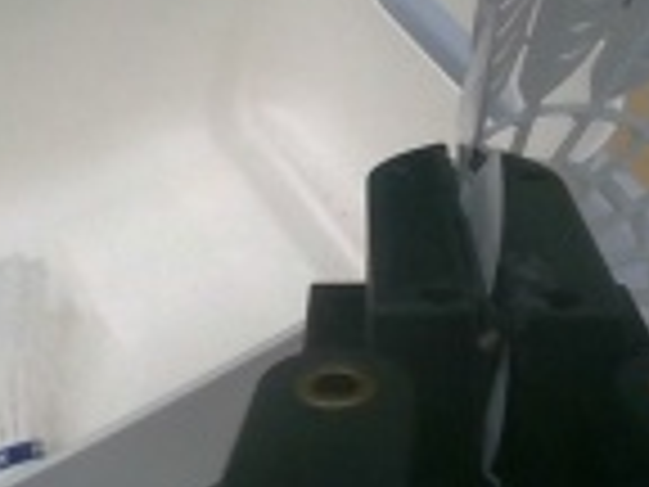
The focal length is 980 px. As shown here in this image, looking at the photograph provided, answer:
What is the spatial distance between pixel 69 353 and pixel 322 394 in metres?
0.305

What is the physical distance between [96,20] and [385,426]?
1.027ft

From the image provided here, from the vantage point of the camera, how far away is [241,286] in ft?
1.253

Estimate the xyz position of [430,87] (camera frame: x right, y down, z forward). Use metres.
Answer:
(0.038, -0.055, 0.341)

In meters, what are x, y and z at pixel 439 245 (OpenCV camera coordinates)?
(0.011, 0.000, 0.091)

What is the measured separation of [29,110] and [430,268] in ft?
1.021

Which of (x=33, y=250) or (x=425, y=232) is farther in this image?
(x=33, y=250)

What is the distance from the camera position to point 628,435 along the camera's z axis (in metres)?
0.068

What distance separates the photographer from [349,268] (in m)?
0.385

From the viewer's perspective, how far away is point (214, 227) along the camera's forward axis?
0.397 metres

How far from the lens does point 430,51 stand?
12.75 inches

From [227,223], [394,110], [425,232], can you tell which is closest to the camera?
[425,232]

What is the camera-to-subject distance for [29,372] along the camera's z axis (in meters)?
0.338

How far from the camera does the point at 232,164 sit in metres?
0.415

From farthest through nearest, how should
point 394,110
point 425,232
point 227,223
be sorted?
1. point 227,223
2. point 394,110
3. point 425,232

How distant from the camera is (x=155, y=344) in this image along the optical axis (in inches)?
14.39

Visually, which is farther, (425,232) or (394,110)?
(394,110)

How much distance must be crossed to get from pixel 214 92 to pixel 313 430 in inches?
13.97

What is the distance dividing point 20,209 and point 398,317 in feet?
1.098

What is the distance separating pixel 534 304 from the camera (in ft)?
0.256

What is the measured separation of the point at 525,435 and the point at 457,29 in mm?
251

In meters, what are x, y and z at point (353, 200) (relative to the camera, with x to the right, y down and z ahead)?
(0.012, -0.018, 0.397)
